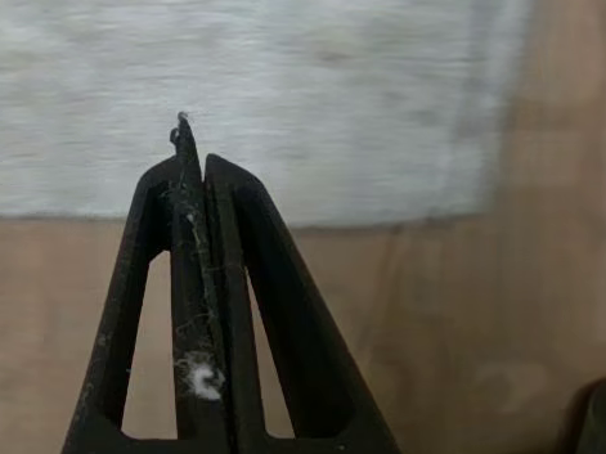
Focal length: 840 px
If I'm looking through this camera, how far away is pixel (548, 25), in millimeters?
Maybe 495 millimeters.
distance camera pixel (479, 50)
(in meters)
It's 0.473 meters away.
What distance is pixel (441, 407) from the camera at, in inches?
23.5 inches or so.
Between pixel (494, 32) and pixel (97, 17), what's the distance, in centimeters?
The distance is about 21.1 centimeters.
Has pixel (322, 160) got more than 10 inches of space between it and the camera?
Yes.
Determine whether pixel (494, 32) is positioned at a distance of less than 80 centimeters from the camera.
Yes.
